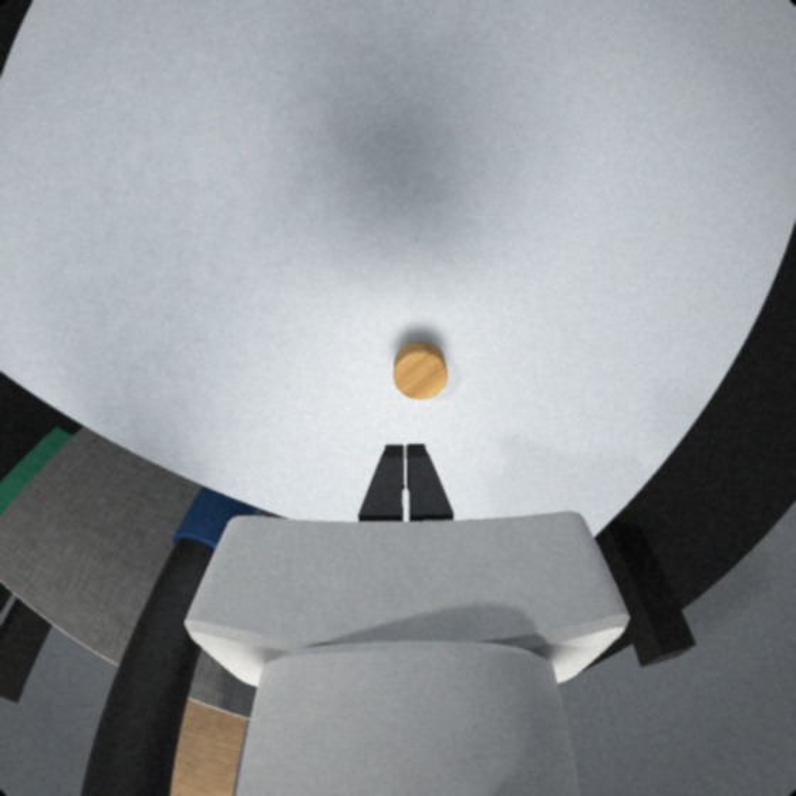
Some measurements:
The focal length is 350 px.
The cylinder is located 9 cm from the end effector's fingertips.
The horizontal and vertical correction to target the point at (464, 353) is 4 cm to the right and 0 cm up.
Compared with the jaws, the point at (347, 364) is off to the left.
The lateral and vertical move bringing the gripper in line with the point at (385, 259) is 1 cm to the left and 7 cm up.
